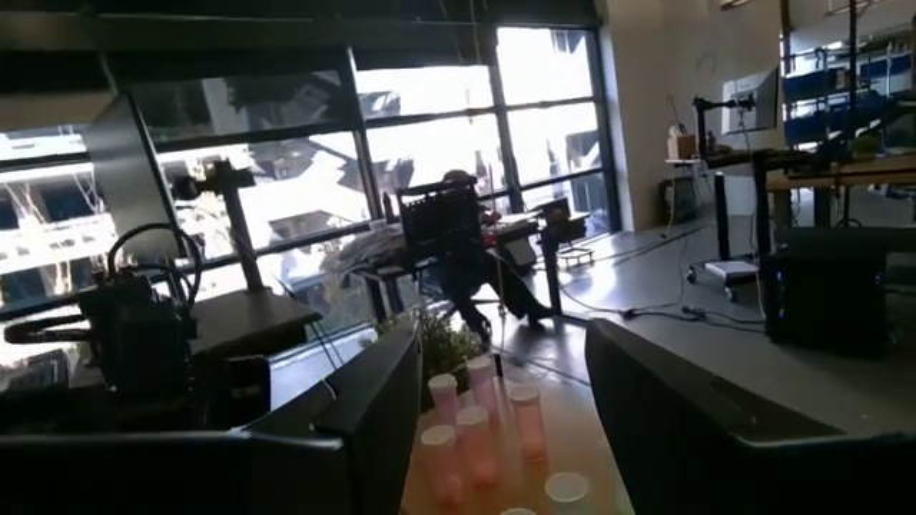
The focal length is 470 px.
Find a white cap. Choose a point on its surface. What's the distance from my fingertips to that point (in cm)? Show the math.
Where the fingertips would meet: at (511, 337), depth ~ 10.9 cm
White cap: at (567, 485), depth ~ 28.4 cm
Forward = object depth - fingertip depth = 28.4 - 10.9 = 17.5 cm
Right of the fingertips ~ 5.1 cm
Down from the fingertips ~ 12.1 cm
Distance = sqrt(forward**2 + right**2 + down**2) = sqrt(17.5**2 + 5.1**2 + 12.1**2) = 21.9 cm
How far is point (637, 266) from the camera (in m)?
4.223
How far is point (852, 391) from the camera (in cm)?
195.7
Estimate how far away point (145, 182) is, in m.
1.004
